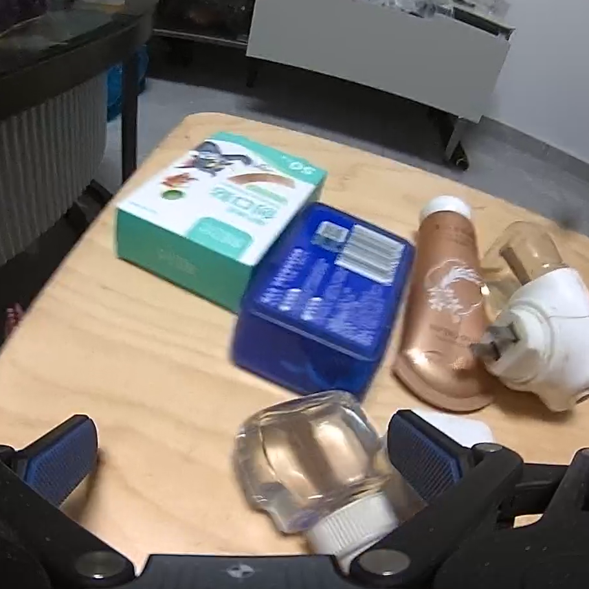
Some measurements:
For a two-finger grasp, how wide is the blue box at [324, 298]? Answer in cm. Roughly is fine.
I'd put it at 6 centimetres.
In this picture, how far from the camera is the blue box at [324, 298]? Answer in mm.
182 millimetres, roughly.
